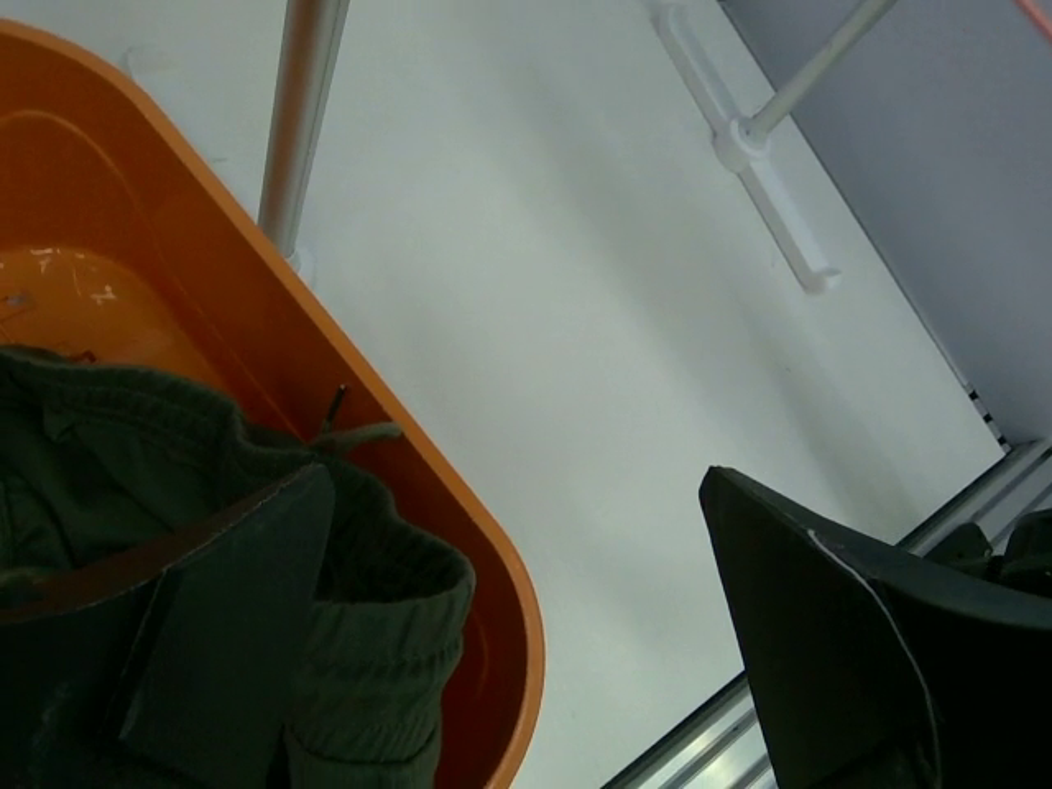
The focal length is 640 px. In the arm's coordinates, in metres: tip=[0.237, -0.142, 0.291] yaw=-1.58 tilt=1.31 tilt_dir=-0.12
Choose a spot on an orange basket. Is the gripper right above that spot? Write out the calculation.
Orange basket: pixel (133, 262)
Where the gripper would land: (420, 554)
Gap right in the image: about -0.151 m
Gap up in the image: about 0.183 m
Image right, in the arm's axes = (cos(yaw), sin(yaw)) = (cos(-1.58), sin(-1.58)) = (-0.009, -1.000)
Image up, in the arm's axes = (-sin(yaw), cos(yaw)) = (1.000, -0.009)
Move = gap right * image right + gap up * image up = -0.151 * (-0.009, -1.000) + 0.183 * (1.000, -0.009) = (0.184, 0.149) m
New position = tip + move = (0.237, -0.142) + (0.184, 0.149) = (0.421, 0.007) m
Distance to move = sqrt(0.184^2 + 0.149^2) = 0.237 m
Lined up (within 0.02 m)? 0.237 >= 0.02, so no
